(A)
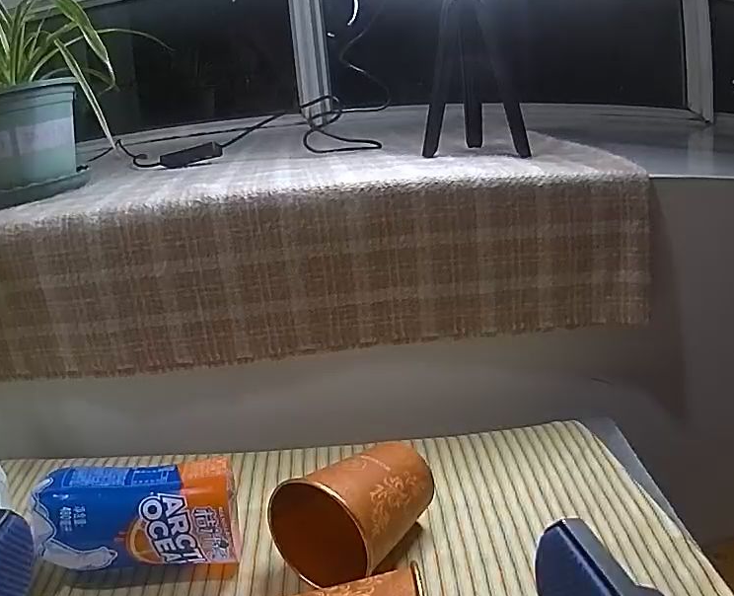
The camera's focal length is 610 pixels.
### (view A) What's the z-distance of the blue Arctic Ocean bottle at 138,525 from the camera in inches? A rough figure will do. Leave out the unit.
12

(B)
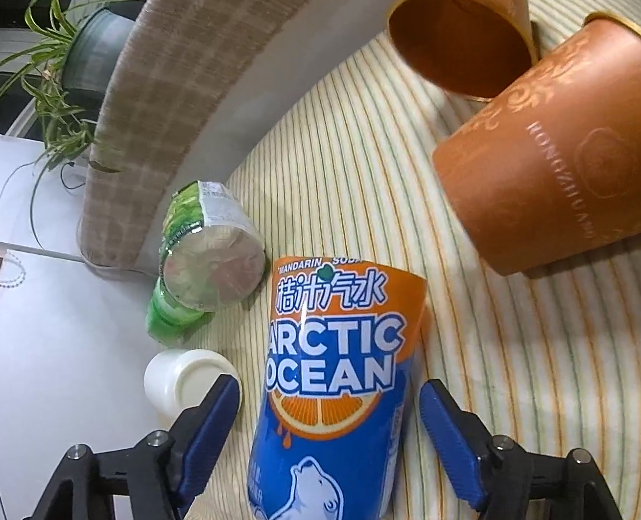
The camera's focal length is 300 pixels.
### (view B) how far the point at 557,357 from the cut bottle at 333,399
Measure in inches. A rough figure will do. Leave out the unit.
3

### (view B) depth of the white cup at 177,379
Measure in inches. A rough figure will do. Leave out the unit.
8

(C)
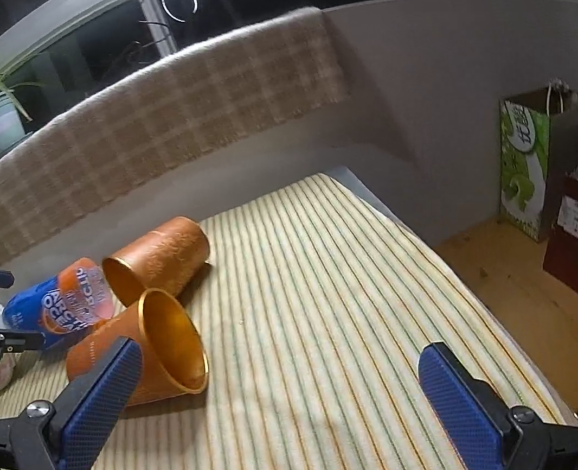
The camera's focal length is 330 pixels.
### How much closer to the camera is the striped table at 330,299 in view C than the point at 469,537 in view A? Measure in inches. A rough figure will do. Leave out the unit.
5

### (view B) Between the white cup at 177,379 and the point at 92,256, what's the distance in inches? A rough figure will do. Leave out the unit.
19

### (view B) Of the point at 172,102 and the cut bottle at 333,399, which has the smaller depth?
cut bottle at 333,399

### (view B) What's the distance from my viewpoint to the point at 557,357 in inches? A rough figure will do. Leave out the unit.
3

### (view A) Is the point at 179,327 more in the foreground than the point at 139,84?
Yep

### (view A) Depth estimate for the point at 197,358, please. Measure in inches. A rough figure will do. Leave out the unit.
18

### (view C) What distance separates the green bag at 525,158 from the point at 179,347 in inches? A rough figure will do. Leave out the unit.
23

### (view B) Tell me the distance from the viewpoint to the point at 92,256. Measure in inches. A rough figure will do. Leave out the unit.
19

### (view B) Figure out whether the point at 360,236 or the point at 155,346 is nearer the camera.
point at 360,236

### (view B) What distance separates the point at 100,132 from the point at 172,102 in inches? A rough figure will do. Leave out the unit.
4

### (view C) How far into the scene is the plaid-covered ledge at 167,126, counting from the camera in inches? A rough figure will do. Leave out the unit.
14

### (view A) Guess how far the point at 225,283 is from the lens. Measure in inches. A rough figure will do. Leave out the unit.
17

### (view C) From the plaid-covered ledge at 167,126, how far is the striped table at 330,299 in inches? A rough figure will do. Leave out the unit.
11

